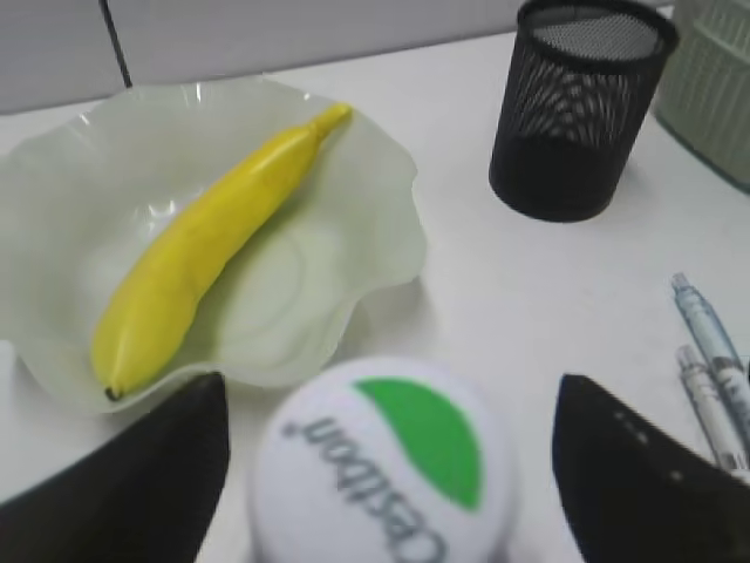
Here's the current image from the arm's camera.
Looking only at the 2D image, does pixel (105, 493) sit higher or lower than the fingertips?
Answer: lower
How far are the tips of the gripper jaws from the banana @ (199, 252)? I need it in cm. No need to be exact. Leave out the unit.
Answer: 17
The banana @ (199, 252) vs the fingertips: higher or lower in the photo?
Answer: higher
